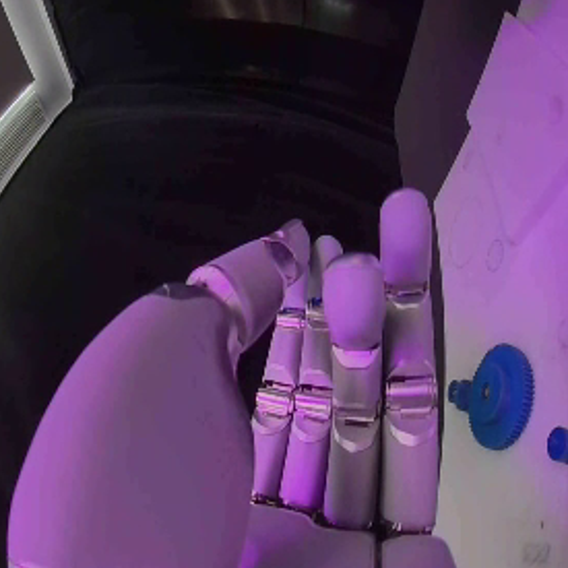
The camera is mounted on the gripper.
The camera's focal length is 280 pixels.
Would you say the surface at x=40, y=112 or the surface at x=36, y=201 is farther from the camera? Answer in a sentence.
=> The surface at x=40, y=112 sits farther back.
In terms of distance to the camera, which is greater: the surface at x=73, y=304 or the surface at x=176, y=137? Answer in a sentence.
=> The surface at x=176, y=137 is further.
Looking at this photo, what's the depth of the surface at x=364, y=98 in metres? Answer in a sentence.
=> It's about 1.116 metres away.
How far into the scene is the surface at x=29, y=91, counting from the camera in metres? Answer in a sentence.
=> Its depth is about 0.969 metres.
How far is the surface at x=29, y=91 to the surface at x=153, y=48 in metres? Tell me briefly.
=> About 0.695 metres, straight-line.
At what distance from the camera does the surface at x=153, y=48 appear in metres? Tell me briefly.
=> 1.089 metres from the camera.
